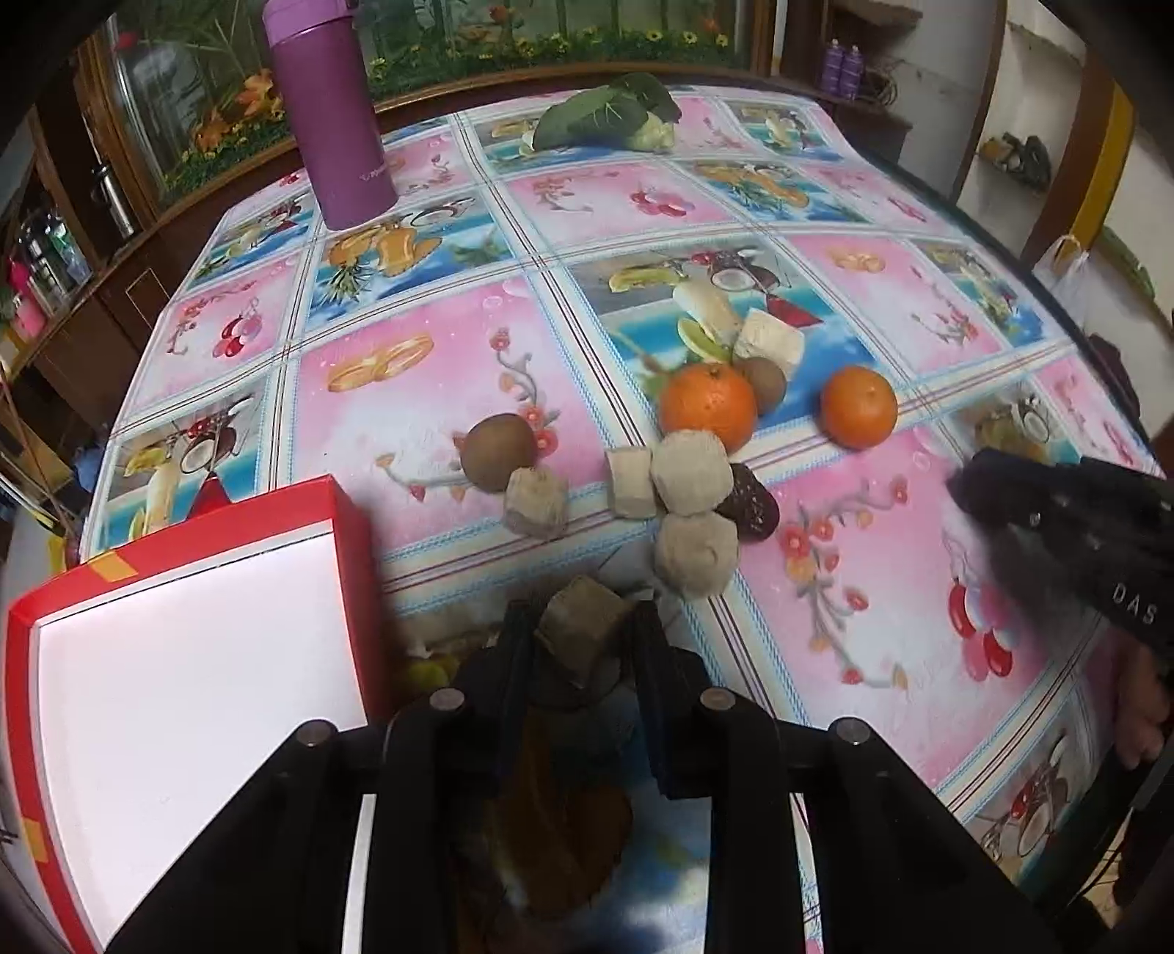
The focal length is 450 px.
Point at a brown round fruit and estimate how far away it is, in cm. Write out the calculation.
Position in the image: (503, 445)
Edge pixels: (467, 478), (527, 424)
Span in pixels = √((527 − 467)² + (478 − 424)²) = 81 px
Physical span ≈ 2.6 cm
Depth = focal length × physical span ÷ span in pixels = 450 × 2.6 ÷ 81 = 14.4 cm
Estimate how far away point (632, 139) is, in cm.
30.6
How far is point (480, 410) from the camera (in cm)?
17.2
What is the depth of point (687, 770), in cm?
6.6
